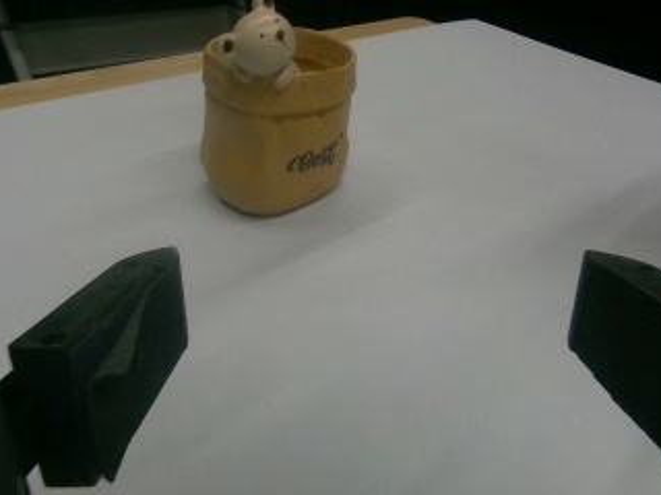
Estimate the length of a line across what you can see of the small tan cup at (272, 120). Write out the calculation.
Real span ≈ 7.3 cm
Edges: (206, 119), (346, 123)
Apparent span = sqrt((346 - 206)^2 + (123 - 119)^2) = 140 px
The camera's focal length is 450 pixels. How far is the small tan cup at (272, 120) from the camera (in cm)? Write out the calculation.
Distance = focal length * real span / apparent span = 450 * 7.3 / 140 = 23.5 cm
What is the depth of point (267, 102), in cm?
20.3
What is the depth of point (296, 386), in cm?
17.2
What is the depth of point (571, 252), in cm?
24.9
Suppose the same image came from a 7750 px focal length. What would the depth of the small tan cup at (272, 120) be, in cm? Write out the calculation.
Distance = focal length * real span / apparent span = 7750 * 7.3 / 140 = 404.1 cm
